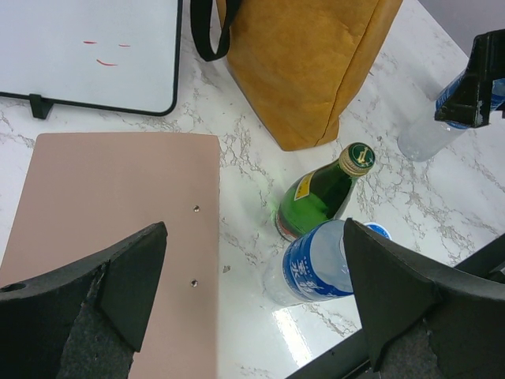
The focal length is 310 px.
is it lined up with the canvas bag @ (302, 55) within 3.1 centimeters or not
Write 1 for yes and 0 for no.
Answer: 0
lateral offset of the green bottle @ (318, 197) from the gripper fingers (centimetres)?
Answer: 6.3 right
After going 20 centimeters forward, am I still short of the canvas bag @ (302, 55)? Write 1 for yes and 0 for no.
Answer: 1
Along the gripper's pointing direction, how far is the fingertip plane from the green bottle @ (318, 197) (centimetres)? Just the number.
Answer: 11.1
